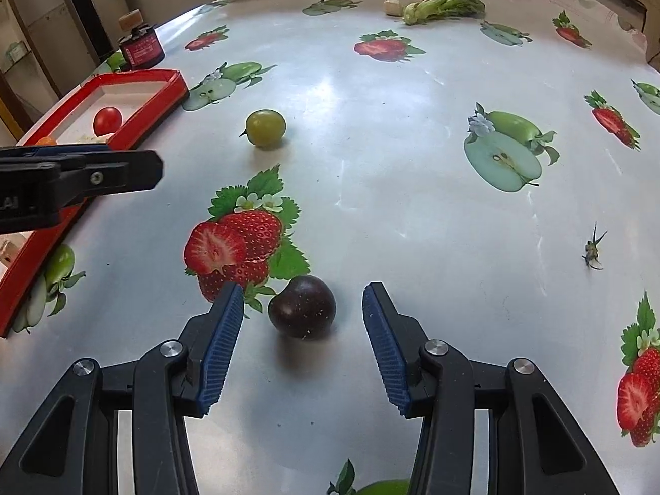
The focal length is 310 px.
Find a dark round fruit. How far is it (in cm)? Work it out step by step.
Pixel: (302, 311)
Edges: (283, 289), (326, 331)
Apparent size = √((326 - 283)² + (331 - 289)²) = 60 px
True size ≈ 2.5 cm
Depth = focal length × true size / apparent size = 310 × 2.5 / 60 = 12.9 cm
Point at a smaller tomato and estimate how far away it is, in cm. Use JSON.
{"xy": [110, 118], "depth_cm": 25.2}
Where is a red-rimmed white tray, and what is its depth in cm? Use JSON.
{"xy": [67, 127], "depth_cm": 32.2}
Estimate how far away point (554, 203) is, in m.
0.148
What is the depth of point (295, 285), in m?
0.127
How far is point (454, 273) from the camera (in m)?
0.139
